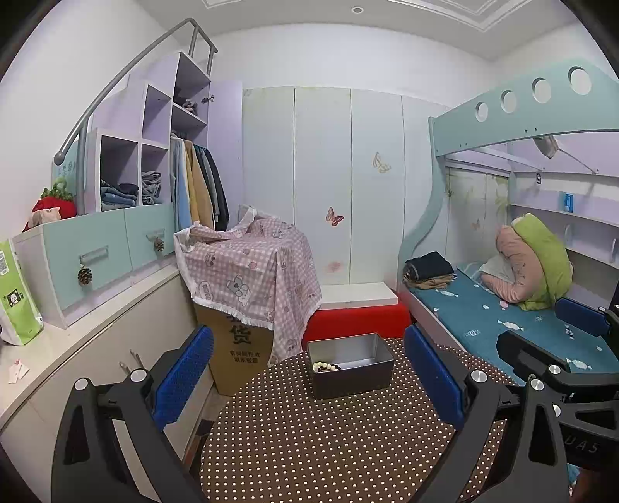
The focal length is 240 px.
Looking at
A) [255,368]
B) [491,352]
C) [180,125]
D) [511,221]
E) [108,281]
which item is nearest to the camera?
[108,281]

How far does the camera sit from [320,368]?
0.443 meters

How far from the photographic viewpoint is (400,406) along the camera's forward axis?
334 mm

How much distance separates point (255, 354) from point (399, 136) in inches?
66.98

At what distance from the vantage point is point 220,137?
55.51 inches

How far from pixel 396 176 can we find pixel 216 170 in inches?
49.16

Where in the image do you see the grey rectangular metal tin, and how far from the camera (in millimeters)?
[353,377], 363 millimeters

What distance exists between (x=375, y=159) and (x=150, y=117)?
1.473 metres

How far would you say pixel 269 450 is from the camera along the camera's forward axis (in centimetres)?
26.1

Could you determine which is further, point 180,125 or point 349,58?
point 349,58

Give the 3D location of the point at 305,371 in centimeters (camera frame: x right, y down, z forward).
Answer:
(-1.1, 22.6, 44.8)

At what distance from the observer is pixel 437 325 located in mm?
1141

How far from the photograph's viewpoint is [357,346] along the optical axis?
1.502 ft

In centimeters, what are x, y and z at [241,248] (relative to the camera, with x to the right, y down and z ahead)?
(-28.7, -4.7, 96.2)

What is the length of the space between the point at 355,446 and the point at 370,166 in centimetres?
164.7

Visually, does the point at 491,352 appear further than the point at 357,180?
No

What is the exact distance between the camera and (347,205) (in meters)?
1.644

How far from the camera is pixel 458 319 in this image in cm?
107.7

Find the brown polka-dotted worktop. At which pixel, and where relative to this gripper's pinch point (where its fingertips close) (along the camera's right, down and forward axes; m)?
[329, 444], offset (0.028, 0.236, 0.145)
